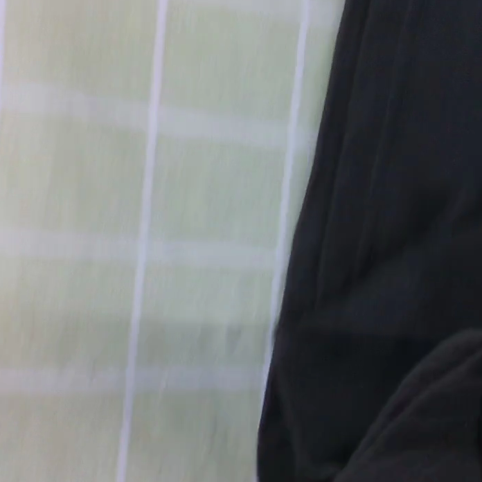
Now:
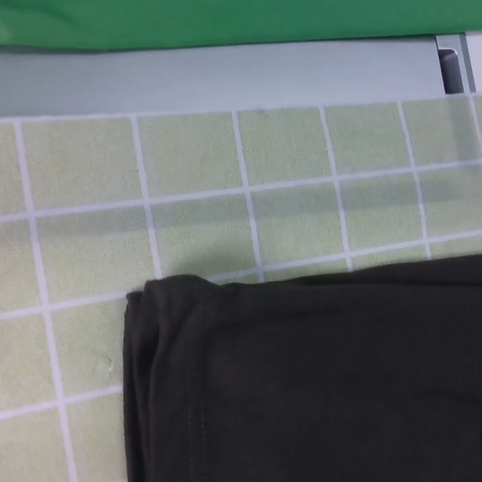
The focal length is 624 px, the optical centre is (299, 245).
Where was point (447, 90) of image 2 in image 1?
out of view
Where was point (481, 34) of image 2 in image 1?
out of view
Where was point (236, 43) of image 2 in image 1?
out of view
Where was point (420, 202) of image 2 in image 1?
out of view
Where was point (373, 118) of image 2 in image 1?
out of view
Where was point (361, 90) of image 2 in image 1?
out of view
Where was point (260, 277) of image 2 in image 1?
out of view
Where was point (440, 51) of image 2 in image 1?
out of view
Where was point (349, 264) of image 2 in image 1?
out of view
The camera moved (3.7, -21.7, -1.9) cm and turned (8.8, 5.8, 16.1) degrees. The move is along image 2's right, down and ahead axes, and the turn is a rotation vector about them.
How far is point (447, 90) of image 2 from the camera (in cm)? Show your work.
In image 1: out of view, so can't triangulate
Depth by eye ≈ 34.7 cm
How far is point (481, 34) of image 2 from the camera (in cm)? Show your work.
In image 1: out of view, so can't triangulate
Depth by eye ≈ 35.9 cm
